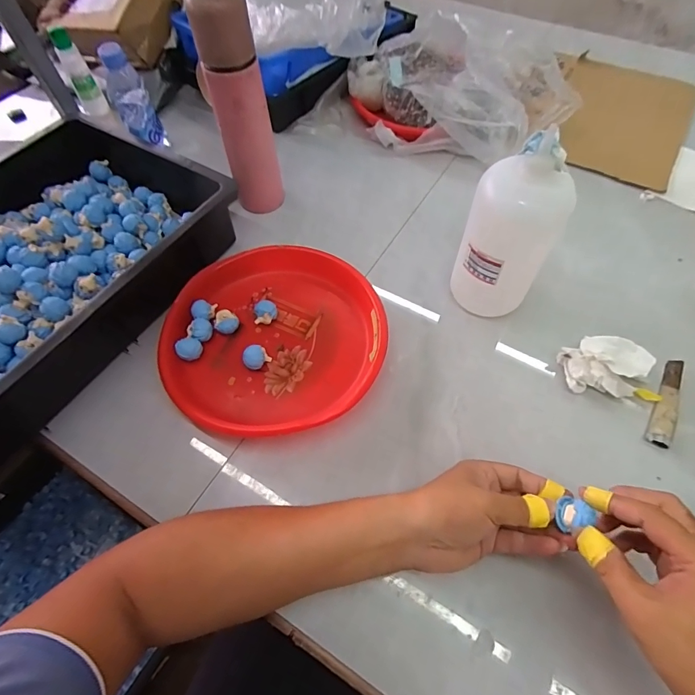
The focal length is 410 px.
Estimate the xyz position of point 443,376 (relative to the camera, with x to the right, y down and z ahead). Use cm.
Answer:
(11.0, 3.4, 47.1)

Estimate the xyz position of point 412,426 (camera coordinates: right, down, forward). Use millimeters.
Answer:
(70, 85, 442)

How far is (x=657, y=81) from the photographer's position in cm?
74.9

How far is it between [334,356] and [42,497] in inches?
40.58

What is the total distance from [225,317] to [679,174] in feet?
2.311

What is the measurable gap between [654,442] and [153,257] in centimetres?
56.4

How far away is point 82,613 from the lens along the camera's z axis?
29.4 centimetres

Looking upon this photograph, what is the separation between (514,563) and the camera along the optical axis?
1.226 feet

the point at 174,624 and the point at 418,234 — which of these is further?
the point at 418,234

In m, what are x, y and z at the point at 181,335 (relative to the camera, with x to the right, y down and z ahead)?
(-0.195, -0.014, 0.484)

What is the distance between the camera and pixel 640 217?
0.592 metres

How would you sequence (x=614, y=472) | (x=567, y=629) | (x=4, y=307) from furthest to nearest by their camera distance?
1. (x=4, y=307)
2. (x=614, y=472)
3. (x=567, y=629)

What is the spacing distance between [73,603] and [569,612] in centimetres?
40.1

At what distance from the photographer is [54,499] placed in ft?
3.514

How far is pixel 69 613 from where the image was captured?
293 millimetres

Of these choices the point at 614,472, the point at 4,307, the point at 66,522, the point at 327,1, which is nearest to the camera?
the point at 614,472

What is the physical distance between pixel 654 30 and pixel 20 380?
7.373 ft

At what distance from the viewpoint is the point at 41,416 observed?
0.426m

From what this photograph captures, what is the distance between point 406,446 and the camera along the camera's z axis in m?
0.432

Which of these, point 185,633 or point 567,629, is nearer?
point 185,633

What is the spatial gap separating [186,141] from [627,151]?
2.386 ft

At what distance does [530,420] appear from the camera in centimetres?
44.5

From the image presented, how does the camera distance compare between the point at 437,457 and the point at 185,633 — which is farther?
the point at 437,457
